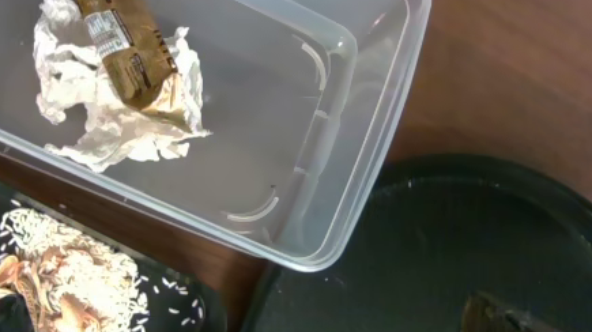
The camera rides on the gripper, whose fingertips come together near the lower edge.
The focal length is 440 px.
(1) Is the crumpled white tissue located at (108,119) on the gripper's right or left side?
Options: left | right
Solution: left
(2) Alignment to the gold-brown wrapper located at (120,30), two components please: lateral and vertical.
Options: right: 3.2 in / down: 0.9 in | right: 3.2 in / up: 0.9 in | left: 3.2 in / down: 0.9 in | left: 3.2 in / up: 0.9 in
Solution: left: 3.2 in / up: 0.9 in
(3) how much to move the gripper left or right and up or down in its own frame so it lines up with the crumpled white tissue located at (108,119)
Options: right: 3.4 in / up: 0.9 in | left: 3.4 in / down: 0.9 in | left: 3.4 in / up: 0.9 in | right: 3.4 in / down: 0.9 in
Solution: left: 3.4 in / down: 0.9 in
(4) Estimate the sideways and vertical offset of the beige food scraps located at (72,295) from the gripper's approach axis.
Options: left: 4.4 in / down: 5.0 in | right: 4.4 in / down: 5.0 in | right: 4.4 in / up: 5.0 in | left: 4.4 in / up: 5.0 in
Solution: left: 4.4 in / down: 5.0 in
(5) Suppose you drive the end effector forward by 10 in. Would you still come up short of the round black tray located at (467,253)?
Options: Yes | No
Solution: No
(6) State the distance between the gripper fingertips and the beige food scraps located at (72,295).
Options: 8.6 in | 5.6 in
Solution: 8.6 in
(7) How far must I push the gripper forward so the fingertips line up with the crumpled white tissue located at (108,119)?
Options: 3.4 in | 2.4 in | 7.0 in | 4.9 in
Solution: 7.0 in
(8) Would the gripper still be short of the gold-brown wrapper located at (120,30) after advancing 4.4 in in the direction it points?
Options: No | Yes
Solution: Yes
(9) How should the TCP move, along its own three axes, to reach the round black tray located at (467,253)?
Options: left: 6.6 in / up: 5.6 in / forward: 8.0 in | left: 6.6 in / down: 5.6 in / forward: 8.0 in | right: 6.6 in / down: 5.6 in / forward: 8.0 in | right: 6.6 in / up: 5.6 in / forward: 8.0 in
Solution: right: 6.6 in / down: 5.6 in / forward: 8.0 in
